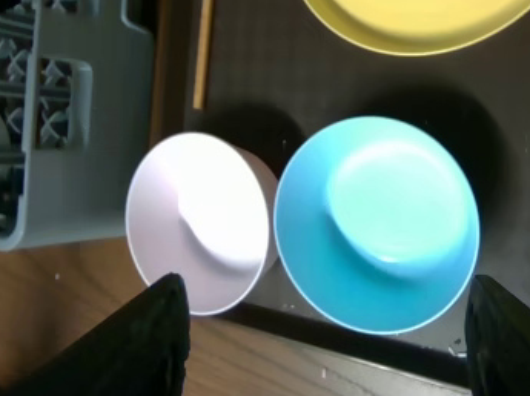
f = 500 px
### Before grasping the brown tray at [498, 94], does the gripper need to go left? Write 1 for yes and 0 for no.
0

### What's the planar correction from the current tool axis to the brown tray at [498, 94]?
To center the brown tray at [498, 94] on the tool axis, the gripper moves 10.2 cm right and 2.8 cm down.

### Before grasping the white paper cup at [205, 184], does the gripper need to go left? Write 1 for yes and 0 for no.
1

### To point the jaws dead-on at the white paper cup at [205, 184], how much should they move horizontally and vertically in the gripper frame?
In the gripper frame, pointing the fingers straight at the white paper cup at [205, 184] calls for a shift of 8.7 cm left and 11.3 cm down.

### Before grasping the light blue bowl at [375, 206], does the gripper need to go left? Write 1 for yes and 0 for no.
0

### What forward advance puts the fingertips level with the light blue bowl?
The light blue bowl: 20.0 cm.

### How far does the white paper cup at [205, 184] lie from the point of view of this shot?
The depth is 36.5 cm.

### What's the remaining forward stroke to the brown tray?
About 20.4 cm.

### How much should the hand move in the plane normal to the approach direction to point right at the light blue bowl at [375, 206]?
Move the gripper 3.3 cm right and 10.2 cm down.

